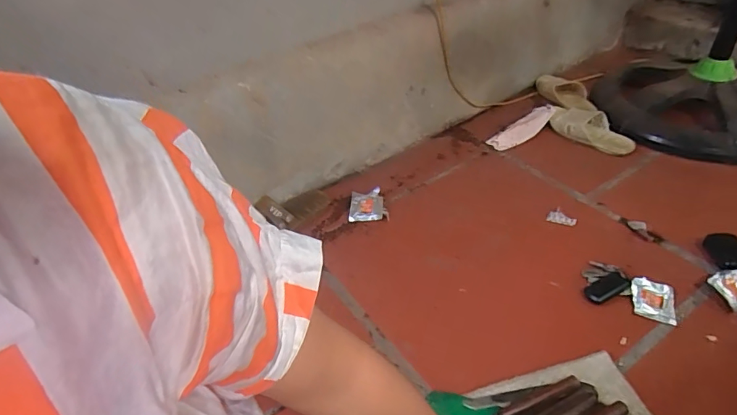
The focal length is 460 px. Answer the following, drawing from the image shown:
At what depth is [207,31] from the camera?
2.708 feet

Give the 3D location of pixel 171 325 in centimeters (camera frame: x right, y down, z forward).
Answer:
(-7.9, 4.7, 18.2)

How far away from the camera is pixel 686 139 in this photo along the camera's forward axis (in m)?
0.983

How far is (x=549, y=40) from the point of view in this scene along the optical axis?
120.7 cm

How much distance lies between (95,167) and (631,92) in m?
1.241

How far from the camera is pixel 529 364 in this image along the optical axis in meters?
0.643

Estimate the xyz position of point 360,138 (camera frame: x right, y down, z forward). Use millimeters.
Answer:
(-17, -154, 1020)

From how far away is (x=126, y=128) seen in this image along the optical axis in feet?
0.583

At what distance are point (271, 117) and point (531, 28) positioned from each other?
2.363 ft

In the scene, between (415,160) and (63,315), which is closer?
(63,315)

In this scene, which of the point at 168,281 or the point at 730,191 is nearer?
the point at 168,281

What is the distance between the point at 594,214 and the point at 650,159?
234 millimetres

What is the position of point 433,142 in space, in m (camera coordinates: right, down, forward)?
(0.157, -0.156, 1.102)

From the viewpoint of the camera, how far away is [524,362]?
64.7cm

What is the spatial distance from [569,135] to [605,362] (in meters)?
0.566

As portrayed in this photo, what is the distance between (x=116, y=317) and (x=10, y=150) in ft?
0.205

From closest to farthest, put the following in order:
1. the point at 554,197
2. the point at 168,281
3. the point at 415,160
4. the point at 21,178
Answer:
the point at 21,178 → the point at 168,281 → the point at 554,197 → the point at 415,160

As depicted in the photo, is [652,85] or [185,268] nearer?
[185,268]

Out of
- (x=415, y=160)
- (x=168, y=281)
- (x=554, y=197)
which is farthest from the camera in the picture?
(x=415, y=160)

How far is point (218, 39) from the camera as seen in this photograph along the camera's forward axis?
2.732ft

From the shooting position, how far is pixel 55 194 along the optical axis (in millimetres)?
150

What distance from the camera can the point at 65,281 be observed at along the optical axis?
0.150 metres

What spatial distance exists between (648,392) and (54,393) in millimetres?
708
